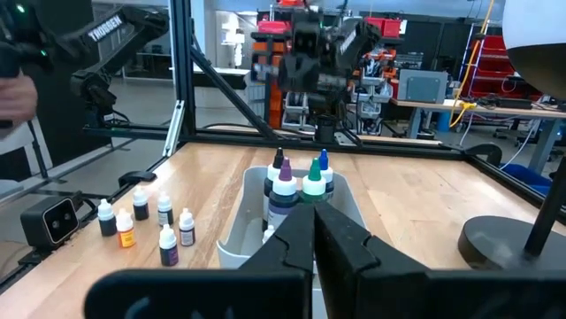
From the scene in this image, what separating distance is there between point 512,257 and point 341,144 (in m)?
0.45

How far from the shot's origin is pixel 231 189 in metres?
0.52

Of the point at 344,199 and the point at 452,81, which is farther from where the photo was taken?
the point at 452,81

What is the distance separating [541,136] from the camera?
255.9 centimetres

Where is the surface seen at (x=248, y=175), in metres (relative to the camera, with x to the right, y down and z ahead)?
(-0.048, 0.020, 0.387)

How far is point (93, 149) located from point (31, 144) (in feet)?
2.18

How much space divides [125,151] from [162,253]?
3.11 meters

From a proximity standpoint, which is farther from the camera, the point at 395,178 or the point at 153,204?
the point at 395,178

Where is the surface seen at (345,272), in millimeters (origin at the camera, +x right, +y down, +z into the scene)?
(14, 26, 67)

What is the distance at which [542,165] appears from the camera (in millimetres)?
2564

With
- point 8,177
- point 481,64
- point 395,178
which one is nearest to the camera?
point 395,178

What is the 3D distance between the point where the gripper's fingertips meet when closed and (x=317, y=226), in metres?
0.02

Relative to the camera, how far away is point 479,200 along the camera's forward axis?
525 millimetres

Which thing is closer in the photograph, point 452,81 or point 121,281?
point 121,281

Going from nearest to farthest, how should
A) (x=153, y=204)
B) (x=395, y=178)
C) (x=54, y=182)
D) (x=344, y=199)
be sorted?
(x=344, y=199)
(x=153, y=204)
(x=395, y=178)
(x=54, y=182)

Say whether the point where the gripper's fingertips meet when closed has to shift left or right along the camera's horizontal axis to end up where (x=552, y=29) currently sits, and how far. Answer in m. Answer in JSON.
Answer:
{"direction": "right", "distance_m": 0.225}

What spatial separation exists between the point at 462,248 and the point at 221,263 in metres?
0.31

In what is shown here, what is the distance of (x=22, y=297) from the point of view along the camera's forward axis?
0.28 meters

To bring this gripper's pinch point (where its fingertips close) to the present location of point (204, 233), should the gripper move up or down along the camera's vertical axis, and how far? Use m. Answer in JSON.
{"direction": "down", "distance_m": 0.079}

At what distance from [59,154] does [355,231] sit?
3081 mm

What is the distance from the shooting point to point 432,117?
360.9 cm

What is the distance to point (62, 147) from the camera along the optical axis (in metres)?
2.46

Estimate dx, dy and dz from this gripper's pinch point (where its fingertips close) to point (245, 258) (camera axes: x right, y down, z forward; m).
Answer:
(-0.043, 0.063, 0.131)

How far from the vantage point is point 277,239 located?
0.07 meters

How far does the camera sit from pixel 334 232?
0.08 metres

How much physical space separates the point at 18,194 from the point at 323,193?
2.51 meters

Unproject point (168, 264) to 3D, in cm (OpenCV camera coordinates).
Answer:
(-13.2, 11.8, 32.5)
